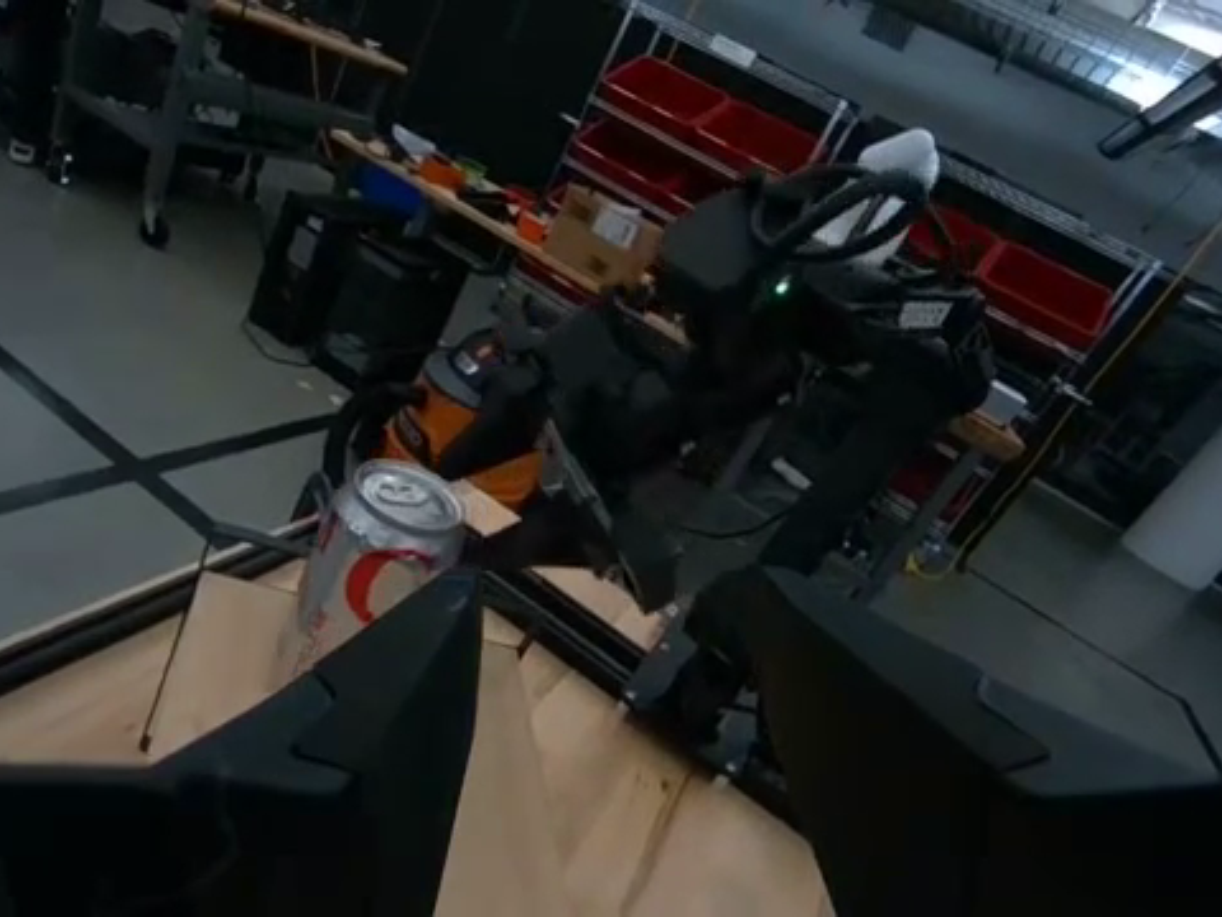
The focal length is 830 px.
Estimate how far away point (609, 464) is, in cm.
42.4
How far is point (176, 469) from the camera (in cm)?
217.5
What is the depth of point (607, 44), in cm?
425.5
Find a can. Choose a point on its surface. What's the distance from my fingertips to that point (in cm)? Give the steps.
Where the fingertips would meet: at (624, 610), depth ≈ 11.0 cm
Can: at (393, 520), depth ≈ 36.6 cm
Forward = object depth - fingertip depth = 36.6 - 11.0 = 25.6 cm
Right of the fingertips ≈ -7.8 cm
Down from the fingertips ≈ 0.5 cm
Straight-line distance = √(forward² + right² + down²) = √(25.6² + (-7.8)² + 0.5²) = 26.8 cm
